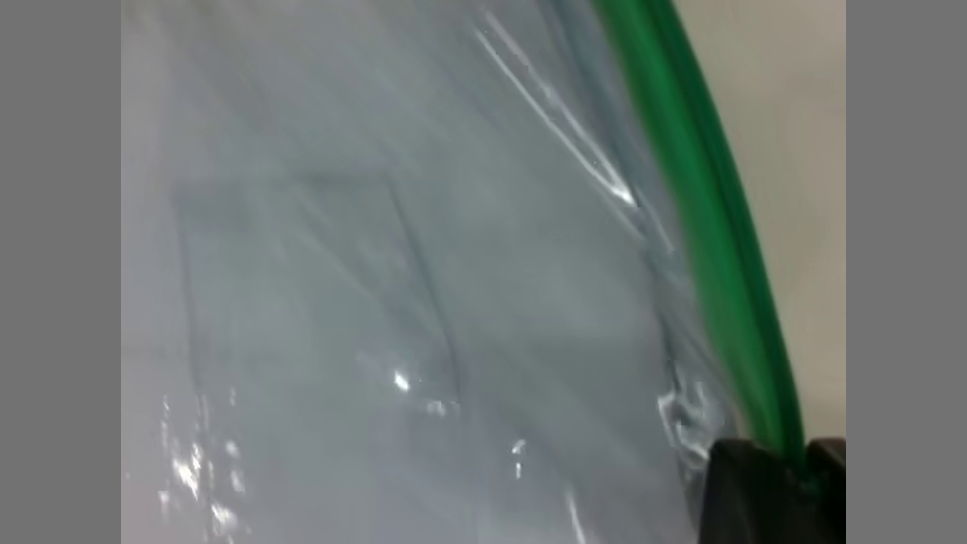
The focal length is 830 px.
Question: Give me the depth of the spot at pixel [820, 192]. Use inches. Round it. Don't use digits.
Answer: Seven inches.

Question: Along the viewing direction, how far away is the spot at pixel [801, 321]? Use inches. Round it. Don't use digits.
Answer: Seven inches.

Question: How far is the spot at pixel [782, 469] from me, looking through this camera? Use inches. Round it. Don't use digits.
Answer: Five inches.

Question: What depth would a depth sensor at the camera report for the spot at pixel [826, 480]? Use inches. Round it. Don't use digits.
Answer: Five inches.

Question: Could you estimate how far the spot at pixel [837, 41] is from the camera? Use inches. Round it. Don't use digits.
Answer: Seven inches.

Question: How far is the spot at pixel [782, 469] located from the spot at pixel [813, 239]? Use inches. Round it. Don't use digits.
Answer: Three inches.

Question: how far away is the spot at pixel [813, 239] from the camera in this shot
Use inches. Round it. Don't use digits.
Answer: Seven inches.

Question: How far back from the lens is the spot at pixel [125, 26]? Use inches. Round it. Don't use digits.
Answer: Seven inches.

